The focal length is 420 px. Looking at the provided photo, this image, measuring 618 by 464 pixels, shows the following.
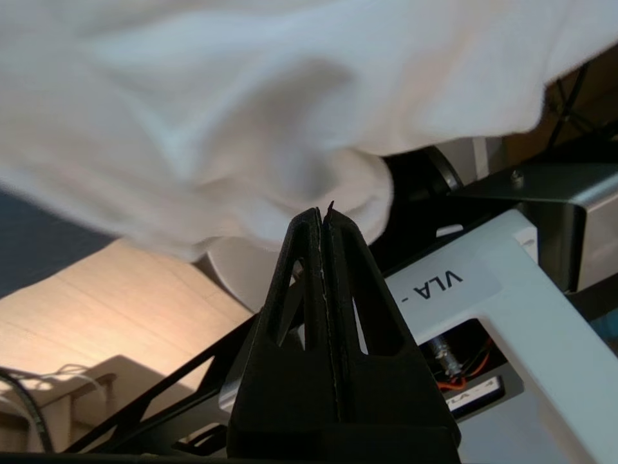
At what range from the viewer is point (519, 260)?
0.296 m

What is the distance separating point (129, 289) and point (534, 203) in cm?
92.9

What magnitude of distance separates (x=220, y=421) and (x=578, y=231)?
12.86 inches

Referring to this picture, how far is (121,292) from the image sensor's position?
39.34 inches

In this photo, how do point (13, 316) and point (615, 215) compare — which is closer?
point (615, 215)

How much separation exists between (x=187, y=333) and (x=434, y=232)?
1.043m

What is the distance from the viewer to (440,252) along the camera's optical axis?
1.040 ft

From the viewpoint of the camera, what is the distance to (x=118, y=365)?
3.925 feet

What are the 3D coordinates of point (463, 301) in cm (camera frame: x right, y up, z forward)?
(10.5, -4.8, 29.4)

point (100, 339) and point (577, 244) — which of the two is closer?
point (577, 244)

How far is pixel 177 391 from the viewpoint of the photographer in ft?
1.172

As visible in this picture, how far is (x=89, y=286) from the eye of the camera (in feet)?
3.105

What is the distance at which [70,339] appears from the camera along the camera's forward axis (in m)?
1.044

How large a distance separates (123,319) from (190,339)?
0.236m

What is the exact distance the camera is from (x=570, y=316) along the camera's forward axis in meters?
0.266

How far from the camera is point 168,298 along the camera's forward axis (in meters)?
1.080

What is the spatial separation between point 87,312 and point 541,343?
1023 millimetres

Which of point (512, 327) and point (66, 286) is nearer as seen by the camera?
point (512, 327)

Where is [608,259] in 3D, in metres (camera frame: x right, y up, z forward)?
(0.250, -0.023, 0.365)

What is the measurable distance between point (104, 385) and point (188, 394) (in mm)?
1082

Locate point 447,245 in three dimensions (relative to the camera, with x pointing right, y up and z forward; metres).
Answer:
(0.101, -0.010, 0.317)
